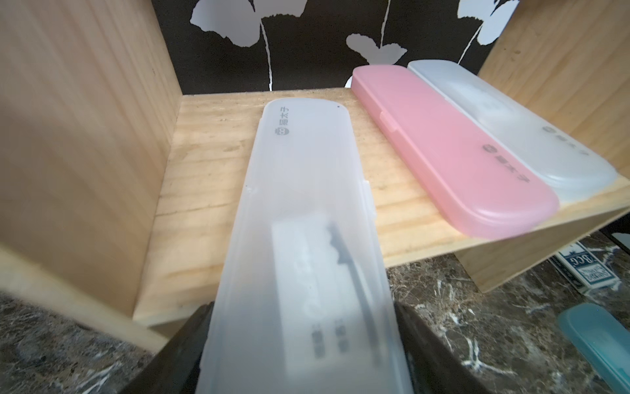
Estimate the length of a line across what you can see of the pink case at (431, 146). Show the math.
Real size ≈ 19.8 cm
Opposite edges: (352, 79), (529, 230)
Size in pixels = √((529 − 352)² + (230 − 79)²) = 233 px
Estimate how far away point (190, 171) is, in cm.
15.7
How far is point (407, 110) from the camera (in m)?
0.199
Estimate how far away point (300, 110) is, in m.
0.186
